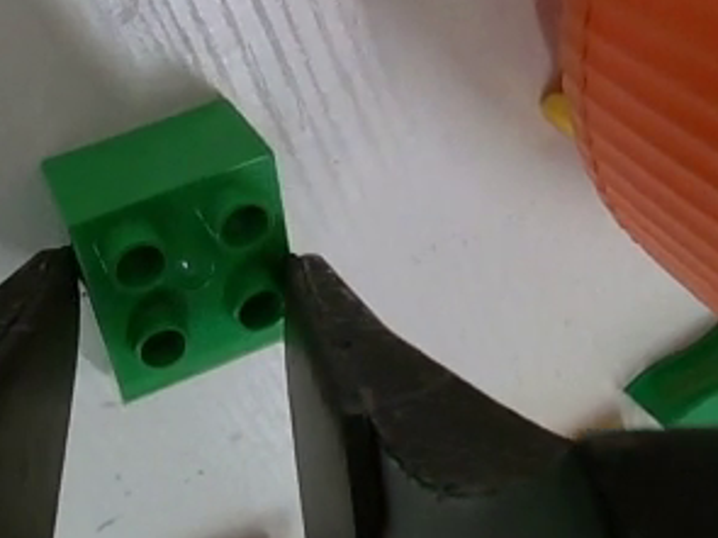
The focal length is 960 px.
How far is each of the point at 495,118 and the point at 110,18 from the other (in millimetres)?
77

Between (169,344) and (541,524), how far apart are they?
0.112m

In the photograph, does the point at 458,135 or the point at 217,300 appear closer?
the point at 217,300

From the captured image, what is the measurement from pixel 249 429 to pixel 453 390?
0.108 metres

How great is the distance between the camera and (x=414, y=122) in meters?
0.169

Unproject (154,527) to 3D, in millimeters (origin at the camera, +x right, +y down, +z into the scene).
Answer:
(-42, 53, 197)

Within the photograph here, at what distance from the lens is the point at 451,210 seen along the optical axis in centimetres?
18.6

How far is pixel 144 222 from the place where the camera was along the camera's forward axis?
0.134 meters

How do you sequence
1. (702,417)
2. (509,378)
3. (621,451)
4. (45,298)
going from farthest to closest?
(702,417), (509,378), (45,298), (621,451)

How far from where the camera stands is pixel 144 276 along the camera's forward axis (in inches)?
5.42

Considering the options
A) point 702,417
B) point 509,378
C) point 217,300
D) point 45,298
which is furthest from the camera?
point 702,417

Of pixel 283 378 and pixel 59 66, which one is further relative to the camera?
pixel 283 378

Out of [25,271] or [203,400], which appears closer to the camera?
[25,271]

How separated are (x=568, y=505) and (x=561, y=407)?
0.677 ft

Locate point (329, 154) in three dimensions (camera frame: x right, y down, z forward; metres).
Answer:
(-0.005, -0.020, 0.164)

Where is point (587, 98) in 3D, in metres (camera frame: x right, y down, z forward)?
(0.034, -0.026, 0.149)

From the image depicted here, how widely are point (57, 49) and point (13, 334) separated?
47 millimetres

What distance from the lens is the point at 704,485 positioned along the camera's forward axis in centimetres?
3.5

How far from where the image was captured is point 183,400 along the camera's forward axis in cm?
18.1

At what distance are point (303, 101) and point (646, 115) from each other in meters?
0.052

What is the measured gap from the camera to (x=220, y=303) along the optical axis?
0.486 feet

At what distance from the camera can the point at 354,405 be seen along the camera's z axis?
0.286 feet

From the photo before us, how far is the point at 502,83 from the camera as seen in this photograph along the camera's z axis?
17.4 cm
